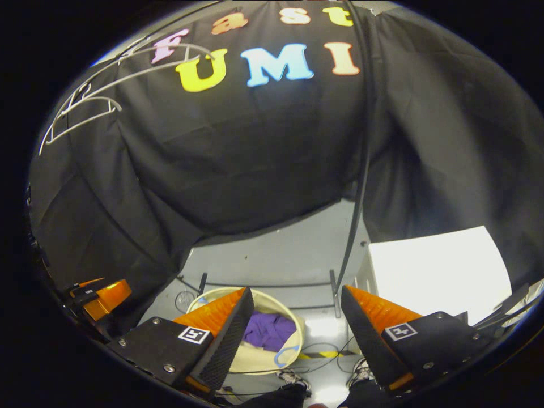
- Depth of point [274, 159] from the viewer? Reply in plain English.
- Point [274, 159] appears at a camera distance of 1.040 m.
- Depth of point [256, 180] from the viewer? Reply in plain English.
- Point [256, 180] appears at a camera distance of 1.107 m.
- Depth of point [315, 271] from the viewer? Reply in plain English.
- Point [315, 271] appears at a camera distance of 1.002 m.
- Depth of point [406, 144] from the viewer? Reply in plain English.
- Point [406, 144] appears at a camera distance of 0.649 m.
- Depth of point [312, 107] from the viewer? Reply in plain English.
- Point [312, 107] appears at a camera distance of 0.854 m.
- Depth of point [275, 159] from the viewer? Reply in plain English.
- Point [275, 159] appears at a camera distance of 1.041 m.
